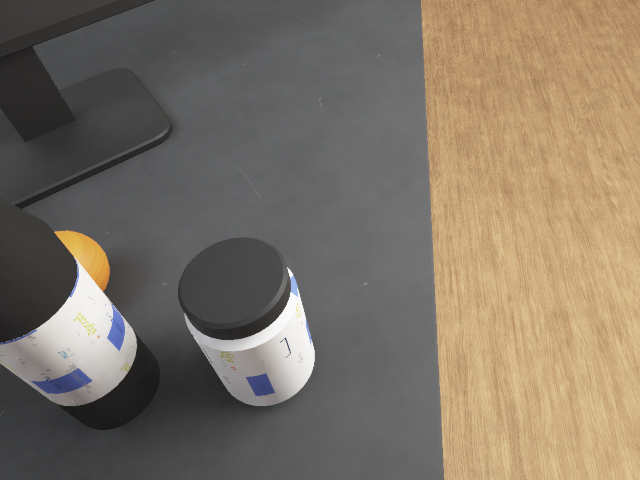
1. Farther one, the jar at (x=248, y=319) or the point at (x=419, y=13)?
The point at (x=419, y=13)
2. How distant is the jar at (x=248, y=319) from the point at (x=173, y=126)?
13 inches
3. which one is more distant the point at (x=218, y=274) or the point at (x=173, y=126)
The point at (x=173, y=126)
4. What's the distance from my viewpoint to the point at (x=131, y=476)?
12 inches
